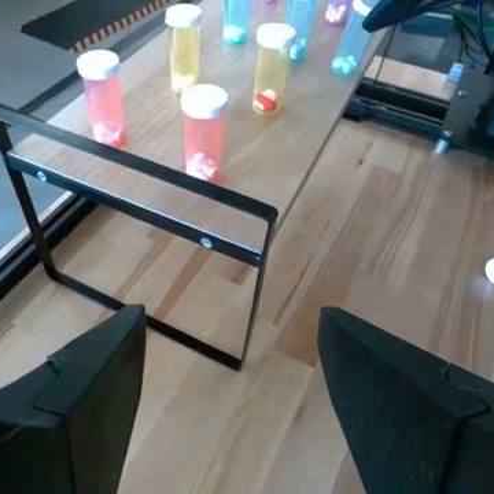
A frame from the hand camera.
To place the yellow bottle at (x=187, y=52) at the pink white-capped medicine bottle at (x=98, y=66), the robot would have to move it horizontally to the left in the image.
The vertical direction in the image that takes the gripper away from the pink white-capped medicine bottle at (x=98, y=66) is down.
